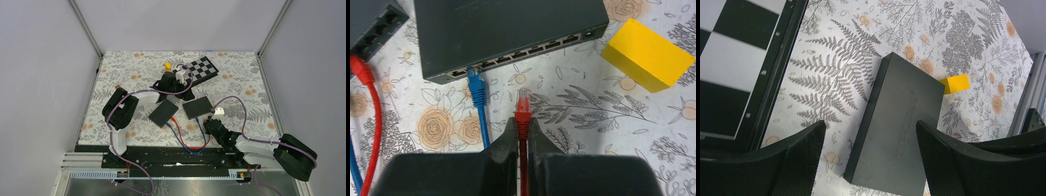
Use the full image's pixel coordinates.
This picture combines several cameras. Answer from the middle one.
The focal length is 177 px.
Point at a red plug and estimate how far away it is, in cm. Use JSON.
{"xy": [523, 99], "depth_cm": 13.9}
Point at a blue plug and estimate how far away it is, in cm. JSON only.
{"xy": [474, 75], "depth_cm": 15.3}
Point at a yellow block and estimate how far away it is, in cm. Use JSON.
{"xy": [647, 55], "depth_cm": 11.9}
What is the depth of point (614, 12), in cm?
15.1
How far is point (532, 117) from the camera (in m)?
0.146
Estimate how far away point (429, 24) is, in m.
0.158
